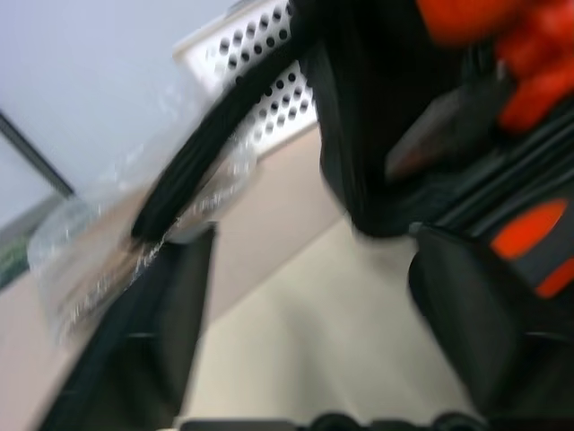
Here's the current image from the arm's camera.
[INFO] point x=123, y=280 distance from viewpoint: 10 in
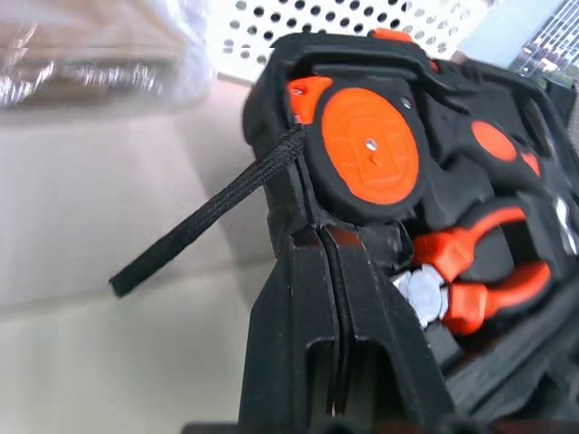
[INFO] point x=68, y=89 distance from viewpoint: 7 in
